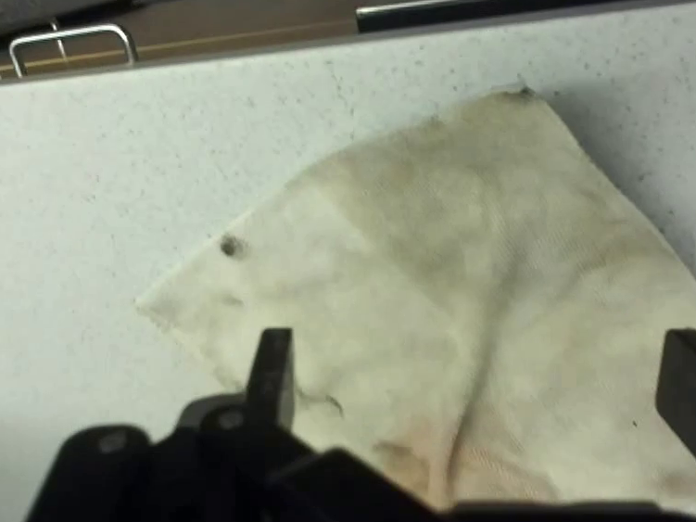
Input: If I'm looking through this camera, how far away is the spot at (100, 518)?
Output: I'd say 9.1 cm.
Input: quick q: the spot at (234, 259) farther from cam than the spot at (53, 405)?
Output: Nope.
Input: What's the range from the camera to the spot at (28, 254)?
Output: Around 44.8 cm.
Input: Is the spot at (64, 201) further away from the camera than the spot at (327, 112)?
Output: Yep.
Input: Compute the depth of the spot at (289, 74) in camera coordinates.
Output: It's about 33.6 cm away.
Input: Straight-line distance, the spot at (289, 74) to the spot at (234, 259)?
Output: They're about 11.7 cm apart.
